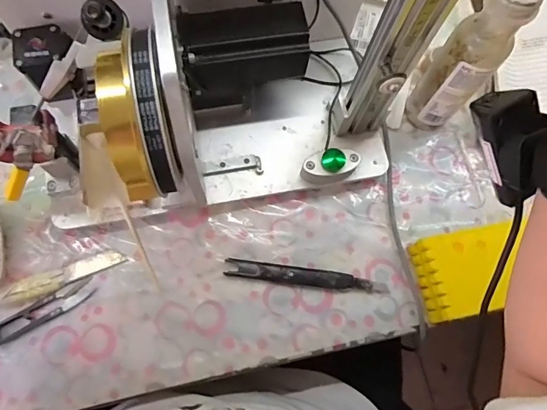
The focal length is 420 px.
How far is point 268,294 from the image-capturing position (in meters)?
0.420

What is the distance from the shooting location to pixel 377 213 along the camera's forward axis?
1.492 ft

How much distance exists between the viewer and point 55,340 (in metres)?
0.395

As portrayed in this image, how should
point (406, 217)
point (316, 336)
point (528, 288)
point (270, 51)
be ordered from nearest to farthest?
point (528, 288) → point (270, 51) → point (316, 336) → point (406, 217)

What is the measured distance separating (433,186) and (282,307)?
8.43 inches

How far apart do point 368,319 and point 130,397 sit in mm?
236

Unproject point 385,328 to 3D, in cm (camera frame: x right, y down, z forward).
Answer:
(11.0, 12.1, 41.7)

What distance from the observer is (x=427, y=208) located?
46.3 cm

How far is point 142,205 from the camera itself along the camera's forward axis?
16.35 inches

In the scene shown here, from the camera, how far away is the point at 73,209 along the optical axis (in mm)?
416

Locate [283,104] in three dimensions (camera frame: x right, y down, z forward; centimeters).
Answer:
(1.1, -11.1, 46.2)

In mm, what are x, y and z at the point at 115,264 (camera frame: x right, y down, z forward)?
(-158, 59, 416)

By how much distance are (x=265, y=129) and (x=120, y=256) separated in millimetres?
201

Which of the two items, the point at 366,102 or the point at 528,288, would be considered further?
the point at 366,102

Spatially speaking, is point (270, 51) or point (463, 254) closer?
point (270, 51)

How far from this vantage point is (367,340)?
41.5 cm

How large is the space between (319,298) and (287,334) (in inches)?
1.87

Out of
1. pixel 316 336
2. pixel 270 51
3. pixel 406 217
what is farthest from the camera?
pixel 406 217

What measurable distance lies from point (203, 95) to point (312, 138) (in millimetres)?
124

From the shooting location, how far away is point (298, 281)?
42.3 centimetres

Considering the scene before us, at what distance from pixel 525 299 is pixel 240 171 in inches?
10.65

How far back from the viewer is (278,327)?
16.34 inches

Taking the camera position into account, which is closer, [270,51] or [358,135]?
[270,51]
